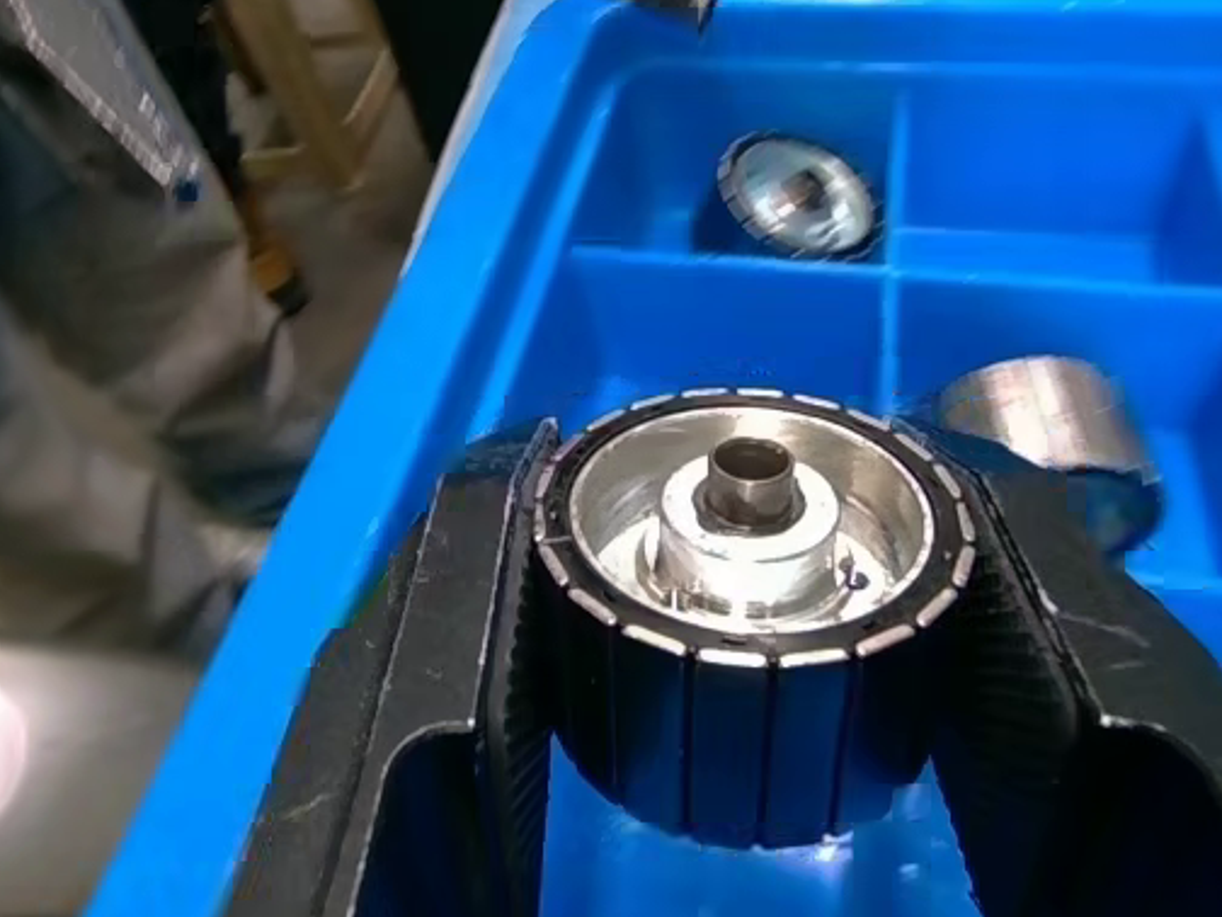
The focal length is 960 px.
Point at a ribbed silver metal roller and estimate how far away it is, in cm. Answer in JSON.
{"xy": [757, 551], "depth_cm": 7.3}
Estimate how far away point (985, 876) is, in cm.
7.1
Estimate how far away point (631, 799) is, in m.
0.077
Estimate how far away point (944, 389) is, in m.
0.149
